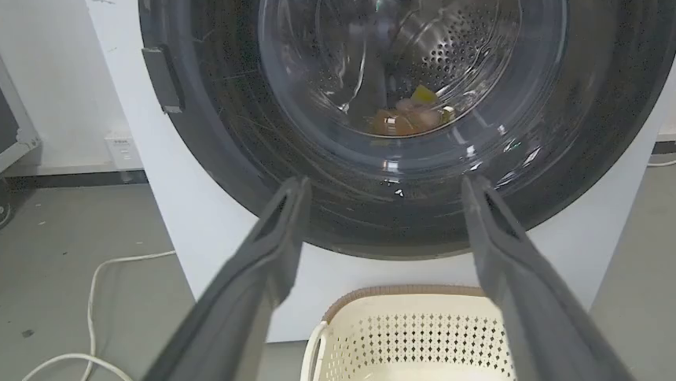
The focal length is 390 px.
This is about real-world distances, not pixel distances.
The segment joining point (517, 172) and point (458, 302) has a length of 21.9 centimeters.
The distance separating point (196, 16) and point (34, 182) is roughly 113.0 centimeters.
In this image, the depth of point (517, 172) is roughly 42.2 centimeters.
Looking through the camera, point (453, 23) is about 39.6 centimeters away.
The depth of point (34, 182) is 119.4 centimeters.
Of point (673, 213) and point (458, 302), the more remote from the camera is point (673, 213).
The z-distance from the camera to point (549, 127) is 39.0 centimeters.
The depth of point (196, 16) is 35.0 centimeters.
